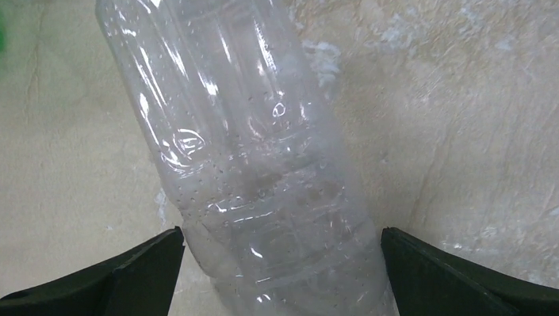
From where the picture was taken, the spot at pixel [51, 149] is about 7.4 in away.
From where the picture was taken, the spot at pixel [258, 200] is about 5.8 in away.
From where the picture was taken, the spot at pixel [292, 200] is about 5.8 in away.
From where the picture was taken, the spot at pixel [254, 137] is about 5.8 in away.
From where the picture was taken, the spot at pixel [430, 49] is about 5.5 in away.
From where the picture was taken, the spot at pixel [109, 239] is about 7.3 in away.
